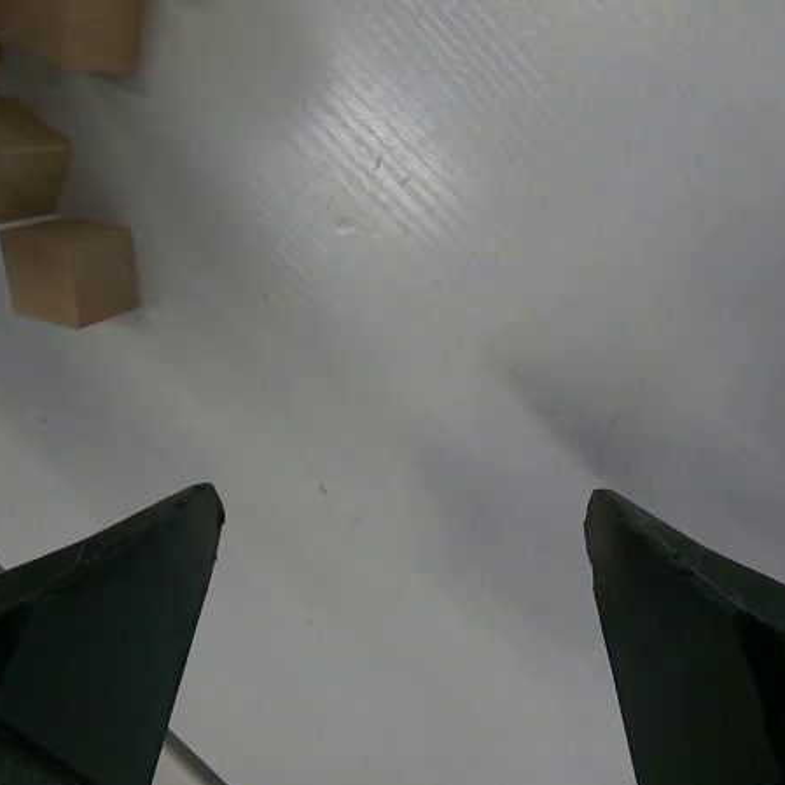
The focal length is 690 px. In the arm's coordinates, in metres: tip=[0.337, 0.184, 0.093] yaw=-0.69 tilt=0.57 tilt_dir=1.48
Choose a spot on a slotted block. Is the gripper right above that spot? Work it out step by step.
Slotted block: pixel (86, 35)
Spot straight below the gripper: (497, 378)
Gap right in the picture ≈ -0.127 m
Gap up in the picture ≈ 0.100 m
Picture right, in the arm's axes = (cos(yaw), sin(yaw)) = (cos(-0.69), sin(-0.69)) = (0.771, -0.637)
Picture up, in the arm's axes = (-sin(yaw), cos(yaw)) = (0.637, 0.771)
Move = gap right × picture right + gap up × picture up = -0.127 × (0.771, -0.637) + 0.100 × (0.637, 0.771) = (-0.034, 0.158) m
Target = tip + move = (0.337, 0.184) + (-0.034, 0.158) = (0.303, 0.342) m
Distance to move = √((-0.034)² + 0.158²) = 0.162 m
Lined up (within 0.02 m)? 0.162 ≥ 0.02, so no
